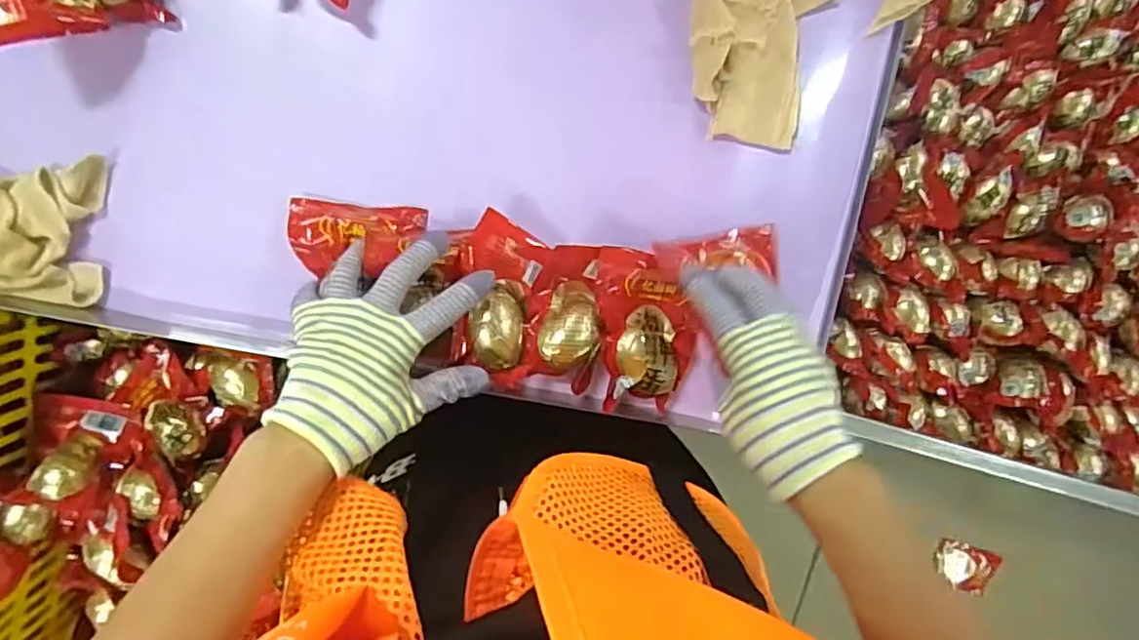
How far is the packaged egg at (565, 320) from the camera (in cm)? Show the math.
Opposite edges: (581, 245), (573, 394)
Actual size ≈ 10.8 cm
Apparent size = √((581 - 573)² + (394 - 245)²) = 149 px
Focal length ≈ 640 px
Depth = focal length · actual size / apparent size = 640 · 10.8 / 149 = 46.4 cm
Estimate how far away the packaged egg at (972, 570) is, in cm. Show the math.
Opposite edges: (934, 553), (995, 576)
Actual size ≈ 14.1 cm
Apparent size = √((995 - 934)² + (576 - 553)²) = 65 px
Depth = focal length · actual size / apparent size = 640 · 14.1 / 65 = 138.8 cm
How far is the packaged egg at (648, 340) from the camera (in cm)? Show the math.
Opposite edges: (654, 255), (660, 413)
Actual size ≈ 11.6 cm
Apparent size = √((660 - 654)² + (413 - 255)²) = 158 px
Depth = focal length · actual size / apparent size = 640 · 11.6 / 158 = 47.0 cm
